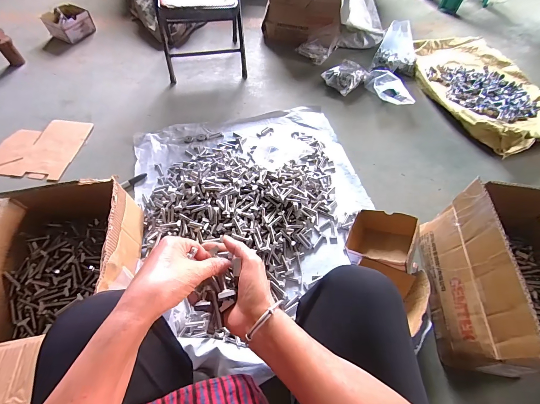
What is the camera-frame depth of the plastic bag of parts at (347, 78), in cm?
109.5
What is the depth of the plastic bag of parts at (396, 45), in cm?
108.4
